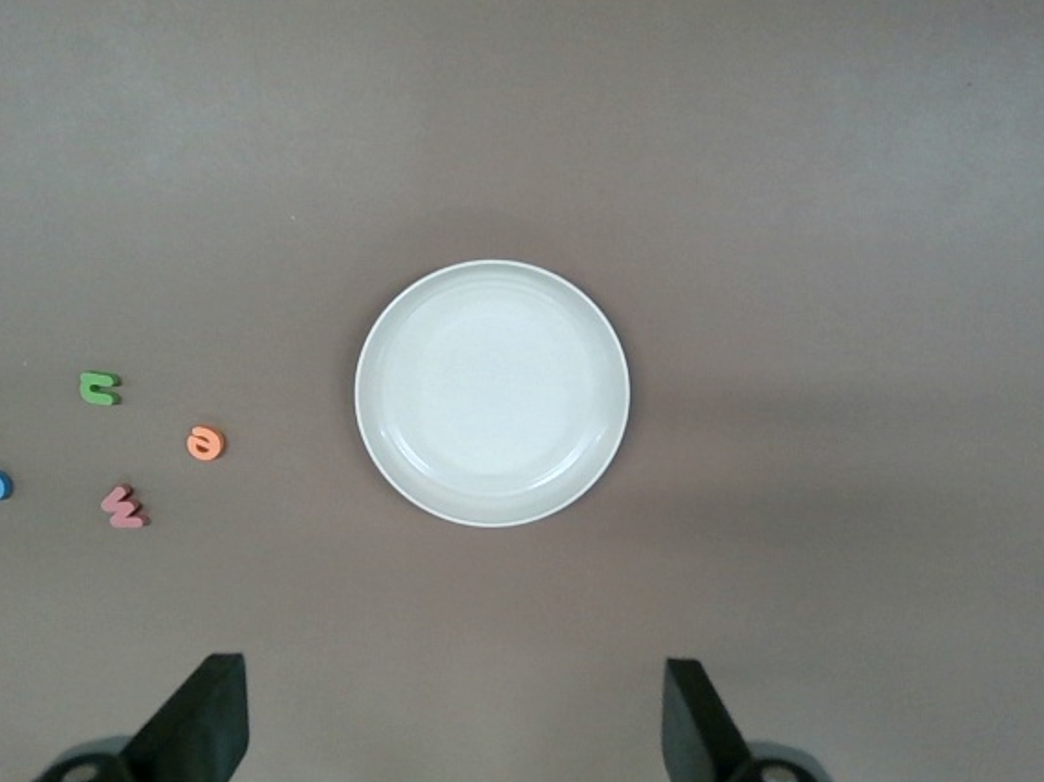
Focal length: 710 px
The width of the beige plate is 0.201 meters.
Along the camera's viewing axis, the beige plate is 0.534 meters out.
